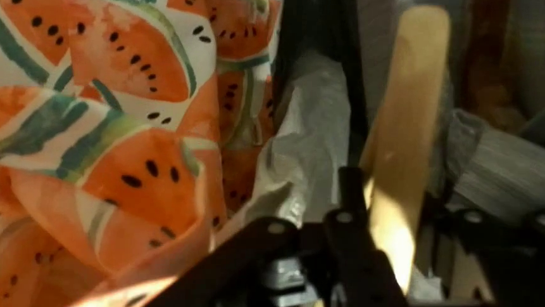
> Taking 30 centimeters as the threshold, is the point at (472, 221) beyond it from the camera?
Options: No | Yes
No
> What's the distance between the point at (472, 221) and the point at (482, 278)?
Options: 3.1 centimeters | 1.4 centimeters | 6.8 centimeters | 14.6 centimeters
3.1 centimeters
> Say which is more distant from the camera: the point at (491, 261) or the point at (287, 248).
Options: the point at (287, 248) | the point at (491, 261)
the point at (287, 248)
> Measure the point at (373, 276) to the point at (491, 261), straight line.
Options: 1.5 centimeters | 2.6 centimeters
2.6 centimeters
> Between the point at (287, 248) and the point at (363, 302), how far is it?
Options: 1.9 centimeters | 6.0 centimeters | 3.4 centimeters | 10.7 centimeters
3.4 centimeters
